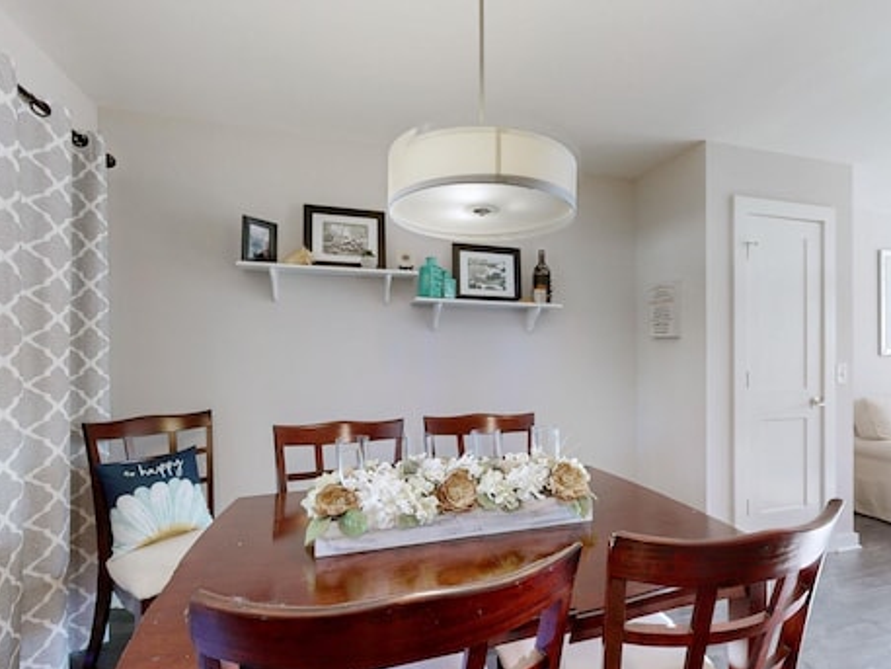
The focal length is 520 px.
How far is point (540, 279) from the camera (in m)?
3.16
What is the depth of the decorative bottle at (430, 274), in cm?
286.3
